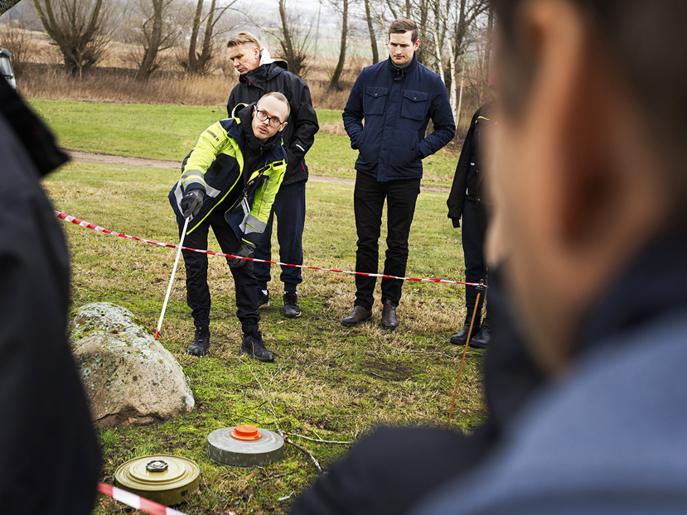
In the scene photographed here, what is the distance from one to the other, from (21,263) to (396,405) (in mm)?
4104

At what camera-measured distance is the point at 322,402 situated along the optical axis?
185 inches

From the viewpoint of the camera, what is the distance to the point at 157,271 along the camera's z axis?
766cm

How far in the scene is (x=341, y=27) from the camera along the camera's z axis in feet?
120

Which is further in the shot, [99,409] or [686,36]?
[99,409]

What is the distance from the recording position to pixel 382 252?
9.92m

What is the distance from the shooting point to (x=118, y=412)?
4087 millimetres

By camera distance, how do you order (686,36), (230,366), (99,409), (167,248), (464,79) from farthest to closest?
1. (464,79)
2. (167,248)
3. (230,366)
4. (99,409)
5. (686,36)

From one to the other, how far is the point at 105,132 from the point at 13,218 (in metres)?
22.2

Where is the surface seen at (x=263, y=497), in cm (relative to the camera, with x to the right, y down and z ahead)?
(-40, 121, 349)

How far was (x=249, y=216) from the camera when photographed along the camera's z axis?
5.28 metres

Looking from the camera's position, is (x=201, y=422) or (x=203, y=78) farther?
(x=203, y=78)

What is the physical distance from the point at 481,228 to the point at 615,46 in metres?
5.66

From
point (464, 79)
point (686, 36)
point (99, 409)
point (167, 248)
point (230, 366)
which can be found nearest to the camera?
point (686, 36)

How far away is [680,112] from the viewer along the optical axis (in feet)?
1.11

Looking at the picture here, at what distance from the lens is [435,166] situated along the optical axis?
22.2 meters

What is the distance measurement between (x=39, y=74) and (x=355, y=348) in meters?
29.8

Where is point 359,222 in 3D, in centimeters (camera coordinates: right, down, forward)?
(14, -33, 645)

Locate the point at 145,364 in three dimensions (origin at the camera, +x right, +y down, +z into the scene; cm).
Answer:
(-123, 67, 423)

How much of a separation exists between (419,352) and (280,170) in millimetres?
1945

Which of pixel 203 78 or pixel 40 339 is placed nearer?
pixel 40 339

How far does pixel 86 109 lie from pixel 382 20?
14.2 m

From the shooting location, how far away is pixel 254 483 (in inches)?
142
